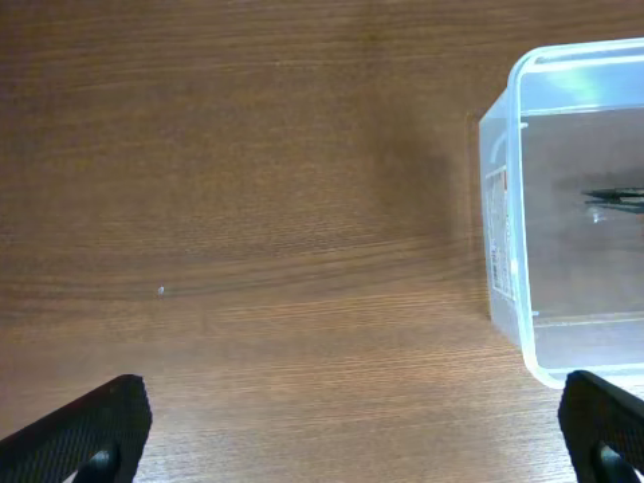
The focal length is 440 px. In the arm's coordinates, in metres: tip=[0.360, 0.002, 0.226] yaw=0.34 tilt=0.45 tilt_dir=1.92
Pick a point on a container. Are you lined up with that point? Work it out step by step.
Container: at (639, 112)
Going straight down, the gripper lands at: (357, 286)
Gap right in the picture ≈ 0.211 m
Gap up in the picture ≈ 0.135 m
Picture right, in the arm's axes = (cos(yaw), sin(yaw)) = (cos(0.34), sin(0.34)) = (0.943, 0.333)
Picture up, in the arm's axes = (-sin(yaw), cos(yaw)) = (-0.333, 0.943)
Move = gap right · picture right + gap up · picture up = 0.211 · (0.943, 0.333) + 0.135 · (-0.333, 0.943) = (0.154, 0.198) m
New position = tip + move = (0.360, 0.002) + (0.154, 0.198) = (0.514, 0.200) m
Length of the move = √(0.154² + 0.198²) = 0.251 m
Lined up (within 0.02 m)? 0.251 ≥ 0.02, so no
